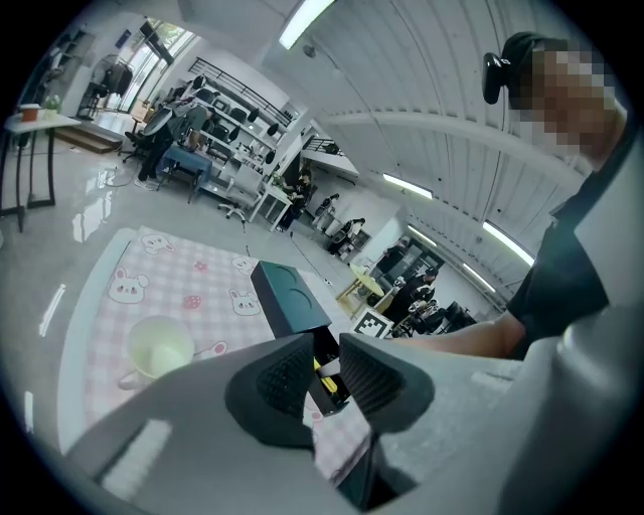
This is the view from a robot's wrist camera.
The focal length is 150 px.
The estimated depth of the surface at (425, 221) from the camera is 4.13 meters.
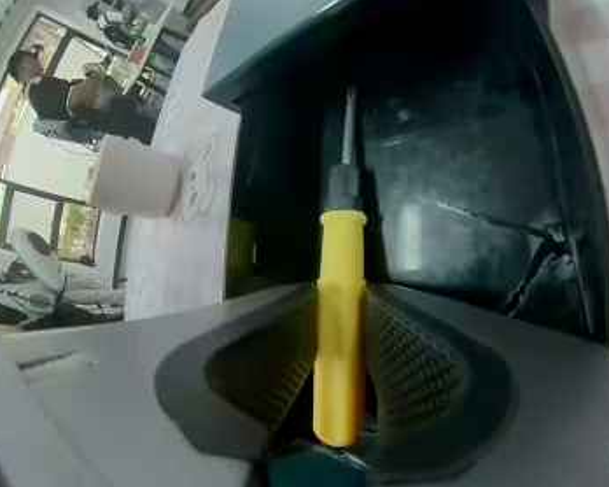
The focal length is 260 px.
The estimated depth of the screwdriver near (336, 303) from the camera is 0.11 meters.
